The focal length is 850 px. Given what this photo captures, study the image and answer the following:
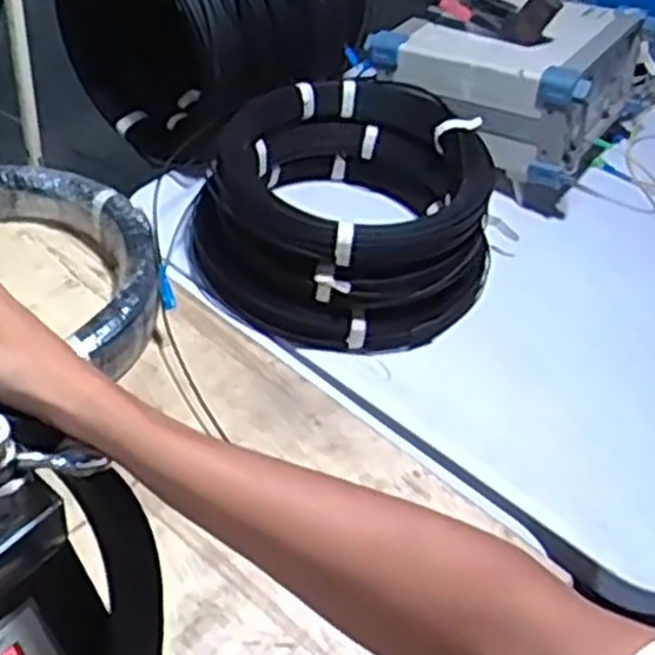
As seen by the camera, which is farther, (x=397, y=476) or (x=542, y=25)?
(x=542, y=25)

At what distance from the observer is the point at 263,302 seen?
89.2cm

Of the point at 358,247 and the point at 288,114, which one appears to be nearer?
the point at 358,247

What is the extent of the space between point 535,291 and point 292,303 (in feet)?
1.045

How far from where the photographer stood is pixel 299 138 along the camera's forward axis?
103.3 cm

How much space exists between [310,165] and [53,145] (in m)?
1.031

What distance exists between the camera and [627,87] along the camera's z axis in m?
1.228

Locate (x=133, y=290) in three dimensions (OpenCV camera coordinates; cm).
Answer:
(-18.8, -3.7, 81.1)

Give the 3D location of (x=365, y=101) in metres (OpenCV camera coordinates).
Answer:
(0.046, -0.272, 1.007)

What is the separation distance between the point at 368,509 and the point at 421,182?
2.220 feet

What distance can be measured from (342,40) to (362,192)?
21.2cm

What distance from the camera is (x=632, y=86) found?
122.7 cm

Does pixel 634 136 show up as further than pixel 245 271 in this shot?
Yes

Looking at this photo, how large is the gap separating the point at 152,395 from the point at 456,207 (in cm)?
36.4

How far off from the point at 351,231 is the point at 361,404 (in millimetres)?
177

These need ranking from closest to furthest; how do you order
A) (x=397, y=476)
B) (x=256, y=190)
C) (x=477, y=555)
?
(x=477, y=555) < (x=397, y=476) < (x=256, y=190)

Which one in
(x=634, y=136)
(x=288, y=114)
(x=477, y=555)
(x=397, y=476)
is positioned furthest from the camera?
(x=634, y=136)

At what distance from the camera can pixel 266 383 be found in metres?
0.833

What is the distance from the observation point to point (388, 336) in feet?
2.960

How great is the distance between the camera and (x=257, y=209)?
2.839ft

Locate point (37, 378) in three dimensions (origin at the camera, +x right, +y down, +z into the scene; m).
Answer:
(-0.148, 0.026, 0.429)

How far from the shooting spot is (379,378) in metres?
0.898

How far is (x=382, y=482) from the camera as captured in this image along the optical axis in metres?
0.779
